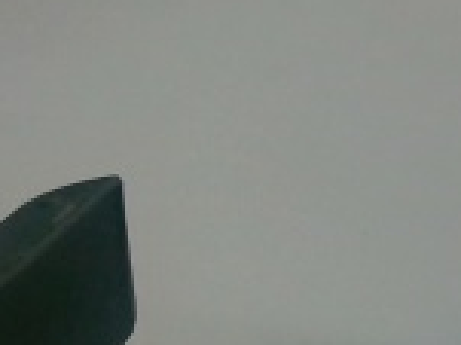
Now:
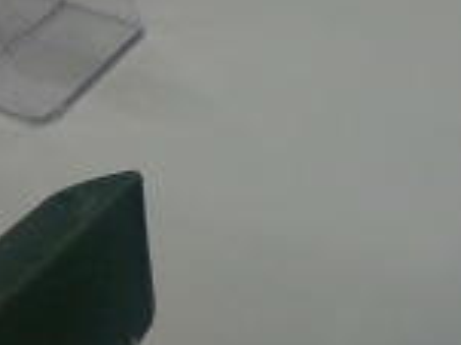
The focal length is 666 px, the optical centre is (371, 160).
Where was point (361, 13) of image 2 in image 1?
[262, 137]
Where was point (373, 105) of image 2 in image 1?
[280, 222]
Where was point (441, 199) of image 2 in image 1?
[347, 300]
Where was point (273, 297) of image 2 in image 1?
out of view
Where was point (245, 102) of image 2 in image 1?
[164, 242]
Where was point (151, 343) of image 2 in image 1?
out of view
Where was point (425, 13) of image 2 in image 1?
[319, 125]
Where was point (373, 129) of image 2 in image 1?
[282, 245]
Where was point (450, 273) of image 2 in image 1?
out of view
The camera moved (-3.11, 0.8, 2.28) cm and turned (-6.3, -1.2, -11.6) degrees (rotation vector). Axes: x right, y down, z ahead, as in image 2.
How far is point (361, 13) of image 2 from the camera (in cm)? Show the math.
In image 1: (262, 137)
Lens distortion: small
Corrected for the turn = (262, 137) rotated by (6.3, 1.2, 11.6) degrees = (289, 43)
Shift in x = 289 - 361 = -72 px
Pixels from centre = 289 - 371 = -82 px
Depth = (focal length · move right - pixels from centre · move ahead) / shift = (666 · (-3.11) - (-82) · 2.28) / (-72) = (-2071.26 - (-186.96)) / (-72) = -1884.3 / (-72) = 26.2 cm
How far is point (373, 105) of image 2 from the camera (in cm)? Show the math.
In image 1: (280, 222)
Lens distortion: small
Corrected for the turn = (280, 222) rotated by (6.3, 1.2, 11.6) degrees = (291, 131)
Shift in x = 291 - 373 = -82 px
Pixels from centre = 291 - 371 = -80 px
Depth = (focal length · move right - pixels from centre · move ahead) / shift = (666 · (-3.11) - (-80) · 2.28) / (-82) = (-2071.26 - (-182.4)) / (-82) = -1888.86 / (-82) = 23.0 cm
